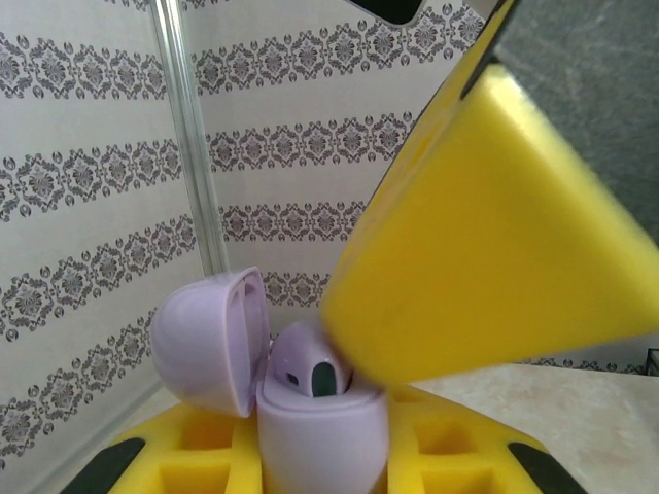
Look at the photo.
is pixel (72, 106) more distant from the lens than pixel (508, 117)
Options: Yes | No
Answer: Yes
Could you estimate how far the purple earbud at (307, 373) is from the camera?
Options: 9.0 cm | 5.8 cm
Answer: 5.8 cm
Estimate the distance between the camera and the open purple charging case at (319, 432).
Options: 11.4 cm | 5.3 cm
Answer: 5.3 cm
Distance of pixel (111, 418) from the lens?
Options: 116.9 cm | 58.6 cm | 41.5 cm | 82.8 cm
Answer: 58.6 cm
